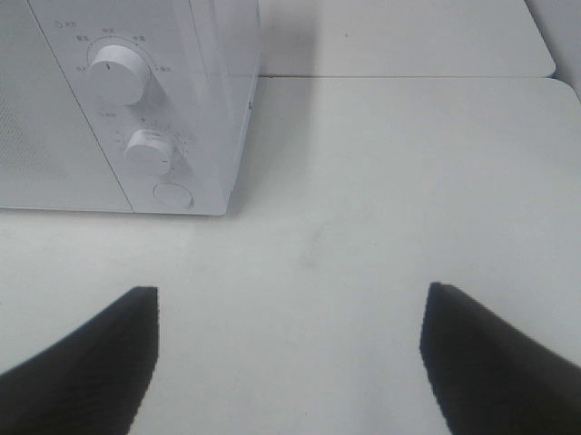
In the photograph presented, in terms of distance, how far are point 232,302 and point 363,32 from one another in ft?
1.483

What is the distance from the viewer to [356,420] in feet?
1.100

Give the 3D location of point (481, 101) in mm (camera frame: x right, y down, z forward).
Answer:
(232, -120, 556)

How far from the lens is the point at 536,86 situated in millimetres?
569

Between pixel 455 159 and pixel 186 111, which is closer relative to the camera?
pixel 186 111

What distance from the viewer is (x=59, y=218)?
1.538 ft

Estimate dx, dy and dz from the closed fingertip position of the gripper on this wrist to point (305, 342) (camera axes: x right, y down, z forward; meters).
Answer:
(0.012, 0.086, 0.254)

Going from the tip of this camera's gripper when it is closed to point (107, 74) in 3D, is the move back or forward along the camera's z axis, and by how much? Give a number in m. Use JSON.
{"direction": "forward", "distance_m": 0.182}

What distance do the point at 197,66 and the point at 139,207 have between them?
17.2cm

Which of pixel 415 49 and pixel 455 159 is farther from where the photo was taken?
pixel 415 49

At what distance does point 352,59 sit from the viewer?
2.033ft

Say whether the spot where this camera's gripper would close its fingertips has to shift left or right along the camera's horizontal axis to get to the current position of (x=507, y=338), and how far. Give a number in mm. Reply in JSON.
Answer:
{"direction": "right", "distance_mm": 42}

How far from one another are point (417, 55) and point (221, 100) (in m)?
0.335

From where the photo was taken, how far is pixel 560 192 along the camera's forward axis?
0.462 metres

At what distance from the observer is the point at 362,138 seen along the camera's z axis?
52.4 centimetres

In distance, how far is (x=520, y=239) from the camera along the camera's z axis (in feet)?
1.406

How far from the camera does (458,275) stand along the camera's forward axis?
1.335 feet

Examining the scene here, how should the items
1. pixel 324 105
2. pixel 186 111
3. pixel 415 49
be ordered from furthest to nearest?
pixel 415 49 > pixel 324 105 > pixel 186 111

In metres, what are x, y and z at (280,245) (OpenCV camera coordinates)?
(-0.010, 0.044, 0.436)

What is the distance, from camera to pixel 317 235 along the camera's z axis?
441 mm

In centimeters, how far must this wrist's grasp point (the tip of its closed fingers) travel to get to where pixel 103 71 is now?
24.7

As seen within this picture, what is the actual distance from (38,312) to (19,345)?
3.1 centimetres

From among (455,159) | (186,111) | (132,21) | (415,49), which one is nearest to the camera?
(132,21)

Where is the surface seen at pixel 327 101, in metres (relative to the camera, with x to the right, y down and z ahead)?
(0.046, -0.124, 0.569)

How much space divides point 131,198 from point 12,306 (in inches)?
5.49

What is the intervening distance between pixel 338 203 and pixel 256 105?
0.608 ft
